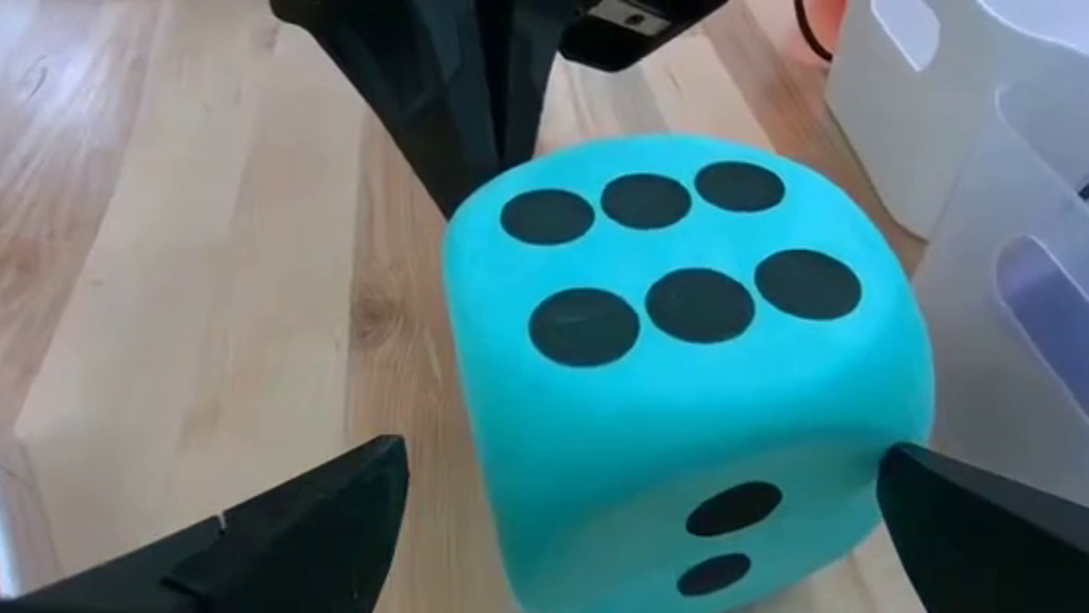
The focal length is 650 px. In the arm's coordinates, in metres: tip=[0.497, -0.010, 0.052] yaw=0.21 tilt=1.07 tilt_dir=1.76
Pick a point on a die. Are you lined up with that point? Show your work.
Die: pixel (685, 373)
Where the gripper would land if it went straight down: (649, 465)
Gap right in the picture ≈ 0.002 m
Gap up in the picture ≈ 0.001 m
Picture right, in the arm's axes = (cos(yaw), sin(yaw)) = (cos(0.21), sin(0.21)) = (0.978, 0.208)
Picture up, in the arm's axes = (-sin(yaw), cos(yaw)) = (-0.208, 0.978)
Move = gap right × picture right + gap up × picture up = 0.002 × (0.978, 0.208) + 0.001 × (-0.208, 0.978) = (0.002, 0.001) m
New position = tip + move = (0.497, -0.010) + (0.002, 0.001) = (0.499, -0.009) m
Length of the move = √(0.002² + 0.001²) = 0.002 m
Lined up (within 0.02 m)? 0.002 < 0.02, so yes
